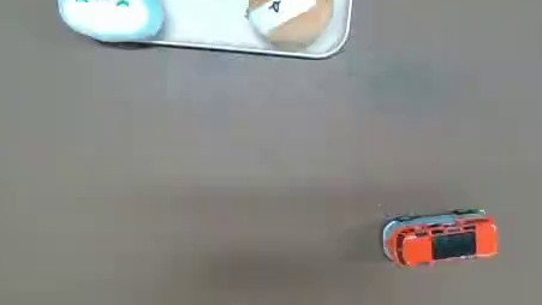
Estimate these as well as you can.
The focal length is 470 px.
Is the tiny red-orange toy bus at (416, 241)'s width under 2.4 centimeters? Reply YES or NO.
NO
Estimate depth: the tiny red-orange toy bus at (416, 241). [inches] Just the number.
20.4
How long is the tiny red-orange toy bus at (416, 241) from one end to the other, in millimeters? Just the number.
125
